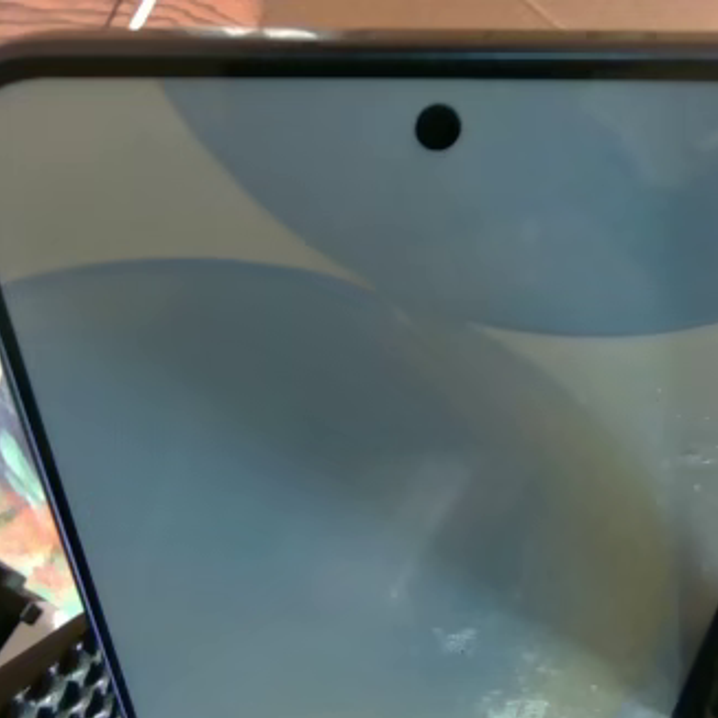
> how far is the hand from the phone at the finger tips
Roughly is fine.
5 centimeters.
